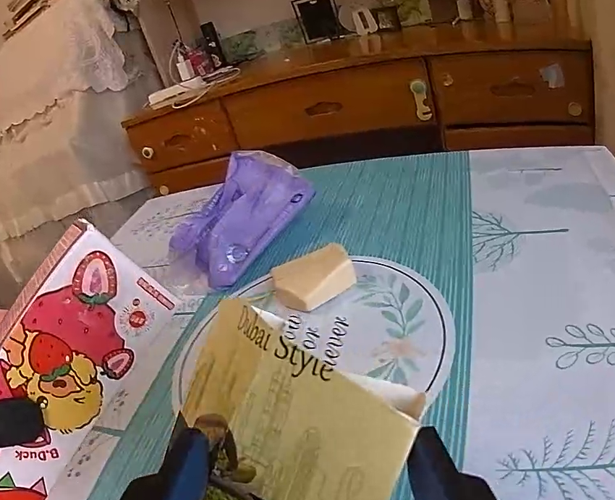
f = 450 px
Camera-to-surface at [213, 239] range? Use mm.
406
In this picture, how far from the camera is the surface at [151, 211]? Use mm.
644
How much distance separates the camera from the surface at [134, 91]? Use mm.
1321
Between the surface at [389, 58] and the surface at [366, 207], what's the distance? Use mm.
566
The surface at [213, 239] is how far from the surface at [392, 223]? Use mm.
167
